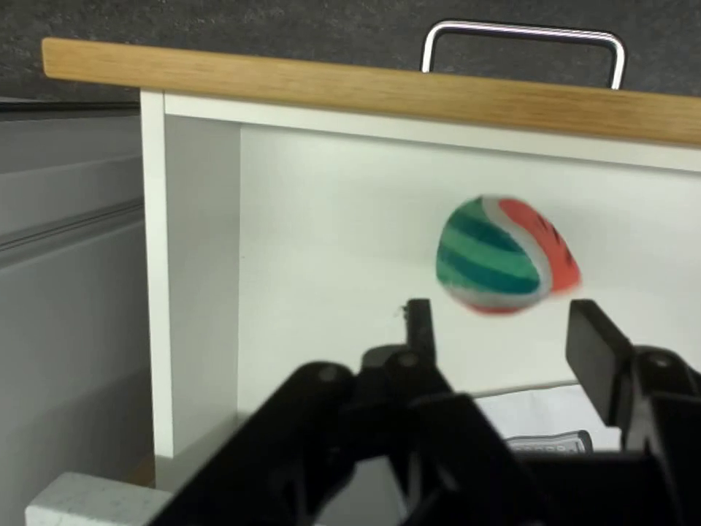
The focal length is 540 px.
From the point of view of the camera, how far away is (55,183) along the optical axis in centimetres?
40.8

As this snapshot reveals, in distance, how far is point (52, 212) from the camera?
1.345ft

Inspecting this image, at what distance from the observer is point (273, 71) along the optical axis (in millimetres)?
241

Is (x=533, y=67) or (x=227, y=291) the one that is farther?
(x=533, y=67)

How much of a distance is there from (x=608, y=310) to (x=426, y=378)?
27.7 cm

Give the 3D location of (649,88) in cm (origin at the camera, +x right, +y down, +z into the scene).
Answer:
(51.6, -30.3, 88.6)

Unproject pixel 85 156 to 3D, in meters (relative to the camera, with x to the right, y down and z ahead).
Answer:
(-0.220, -0.089, 0.469)

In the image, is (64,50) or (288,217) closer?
(64,50)

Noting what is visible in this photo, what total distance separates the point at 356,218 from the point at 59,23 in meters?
1.159

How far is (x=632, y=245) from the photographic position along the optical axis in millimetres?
329

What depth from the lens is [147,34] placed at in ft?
3.832

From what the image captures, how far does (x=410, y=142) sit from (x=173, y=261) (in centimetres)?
16.8

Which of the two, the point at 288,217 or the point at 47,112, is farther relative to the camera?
the point at 47,112

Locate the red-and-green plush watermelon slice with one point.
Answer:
(487, 251)

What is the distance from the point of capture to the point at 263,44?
1093 mm

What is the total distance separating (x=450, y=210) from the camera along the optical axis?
359mm

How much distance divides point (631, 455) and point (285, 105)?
224mm

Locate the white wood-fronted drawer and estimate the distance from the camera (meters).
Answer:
[330, 219], 0.388 meters

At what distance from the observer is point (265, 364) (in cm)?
43.7
